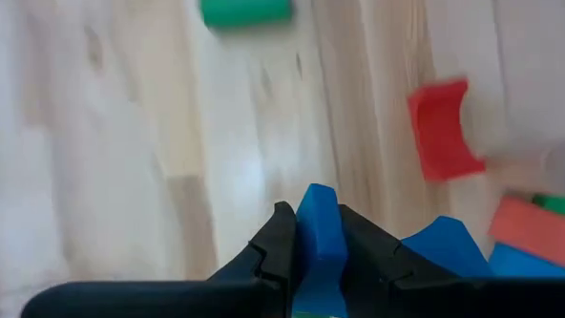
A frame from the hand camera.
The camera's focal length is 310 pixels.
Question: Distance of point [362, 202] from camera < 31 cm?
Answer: Yes.

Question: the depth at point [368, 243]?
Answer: Around 7.4 cm.

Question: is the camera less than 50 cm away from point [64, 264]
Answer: Yes.

